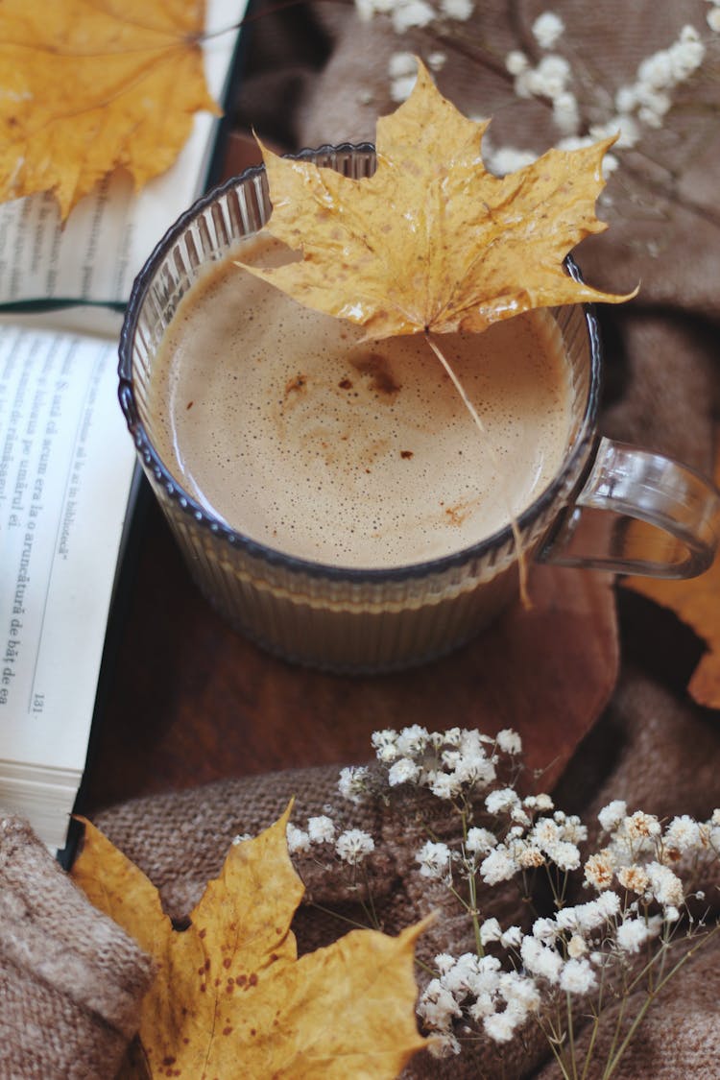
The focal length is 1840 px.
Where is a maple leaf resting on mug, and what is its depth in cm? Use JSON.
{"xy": [432, 228], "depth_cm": 36.0}
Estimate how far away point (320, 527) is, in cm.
36.7
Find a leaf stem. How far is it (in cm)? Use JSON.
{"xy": [493, 457], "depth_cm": 37.2}
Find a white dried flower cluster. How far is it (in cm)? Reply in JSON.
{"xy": [526, 971], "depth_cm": 35.4}
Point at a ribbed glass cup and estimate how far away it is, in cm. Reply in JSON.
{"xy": [304, 586], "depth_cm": 35.1}
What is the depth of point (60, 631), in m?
0.39
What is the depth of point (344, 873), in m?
0.38
